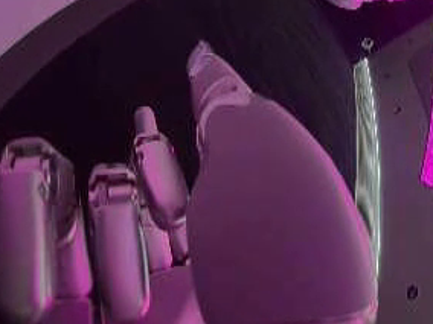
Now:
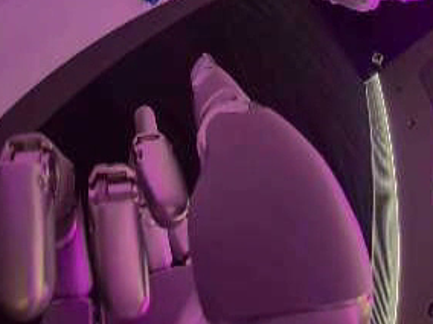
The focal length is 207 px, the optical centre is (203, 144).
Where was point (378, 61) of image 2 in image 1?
[368, 46]
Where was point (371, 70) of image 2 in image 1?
[360, 55]
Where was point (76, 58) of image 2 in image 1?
[56, 18]
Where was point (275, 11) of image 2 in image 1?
out of view
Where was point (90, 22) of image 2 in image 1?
out of view
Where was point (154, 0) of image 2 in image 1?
out of view
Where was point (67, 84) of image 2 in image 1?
[46, 45]
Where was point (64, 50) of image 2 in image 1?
[42, 8]
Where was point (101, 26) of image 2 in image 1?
out of view
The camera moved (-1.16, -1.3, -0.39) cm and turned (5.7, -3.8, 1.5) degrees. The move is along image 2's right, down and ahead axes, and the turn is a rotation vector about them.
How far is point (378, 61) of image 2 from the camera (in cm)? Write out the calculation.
Match in image 1: (368, 46)
Lens distortion: too large to triangulate
Depth by eye ≈ 235.0 cm
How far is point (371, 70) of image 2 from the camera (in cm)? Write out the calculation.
Match in image 1: (360, 55)
Lens distortion: too large to triangulate
Depth by eye ≈ 244.8 cm
